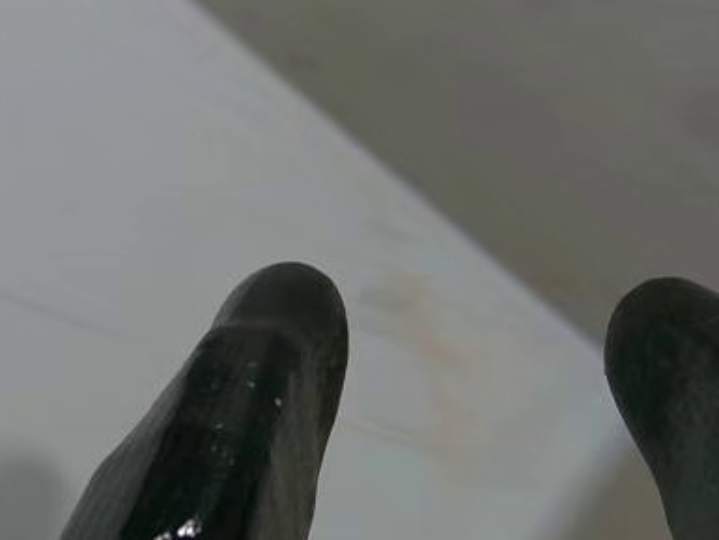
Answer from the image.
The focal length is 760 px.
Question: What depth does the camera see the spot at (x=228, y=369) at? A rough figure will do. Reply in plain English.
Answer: The camera is separated from the spot at (x=228, y=369) by 7 cm.

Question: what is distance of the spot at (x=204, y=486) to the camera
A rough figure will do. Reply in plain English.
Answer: The spot at (x=204, y=486) sits 6 cm from the camera.

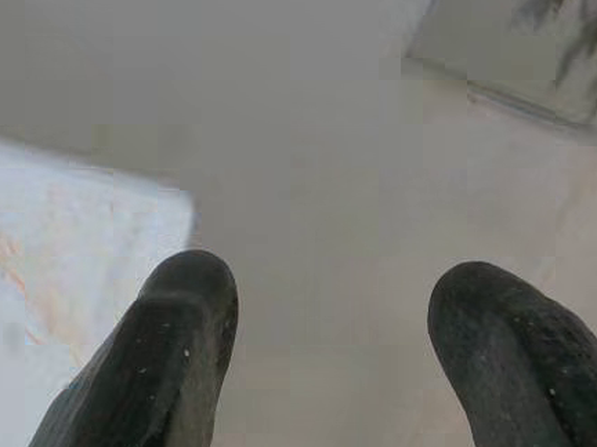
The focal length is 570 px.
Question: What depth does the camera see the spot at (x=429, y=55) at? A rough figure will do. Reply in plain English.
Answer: The camera is separated from the spot at (x=429, y=55) by 54 cm.

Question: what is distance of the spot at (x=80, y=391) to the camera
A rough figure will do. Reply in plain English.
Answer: The spot at (x=80, y=391) sits 6 cm from the camera.

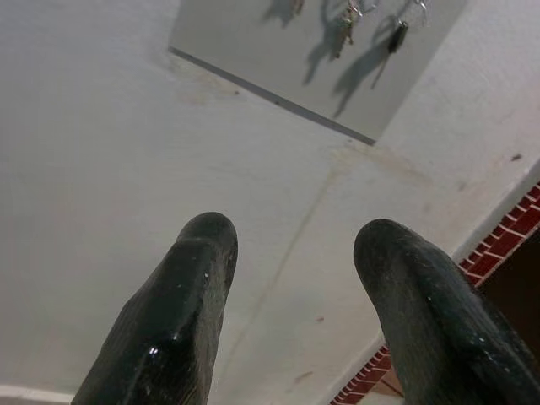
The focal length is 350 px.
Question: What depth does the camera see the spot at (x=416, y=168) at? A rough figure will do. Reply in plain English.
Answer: The camera is separated from the spot at (x=416, y=168) by 49 cm.

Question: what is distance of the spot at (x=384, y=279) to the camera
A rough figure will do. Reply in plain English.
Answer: The spot at (x=384, y=279) sits 9 cm from the camera.

